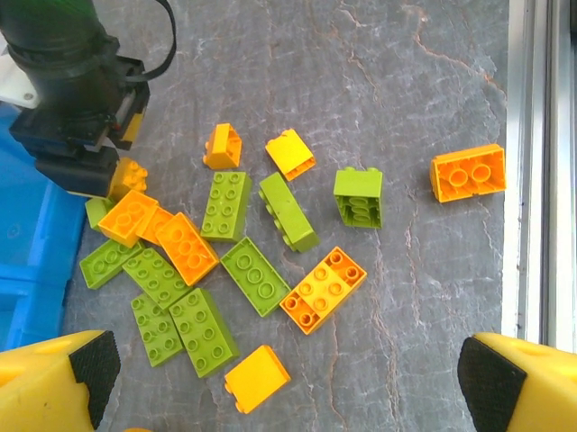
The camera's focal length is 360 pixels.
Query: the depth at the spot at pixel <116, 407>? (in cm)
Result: The camera is 29.8 centimetres from the spot at pixel <116, 407>.
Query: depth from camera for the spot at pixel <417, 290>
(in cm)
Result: I'd estimate 26.7 centimetres.
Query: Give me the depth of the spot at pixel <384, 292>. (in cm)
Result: 27.3 centimetres from the camera.
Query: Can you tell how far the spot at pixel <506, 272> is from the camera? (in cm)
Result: 25.5 centimetres from the camera.
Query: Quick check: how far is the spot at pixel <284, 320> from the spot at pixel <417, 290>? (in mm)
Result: Somewhere around 106 millimetres.
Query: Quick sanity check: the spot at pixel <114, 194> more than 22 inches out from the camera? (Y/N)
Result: N
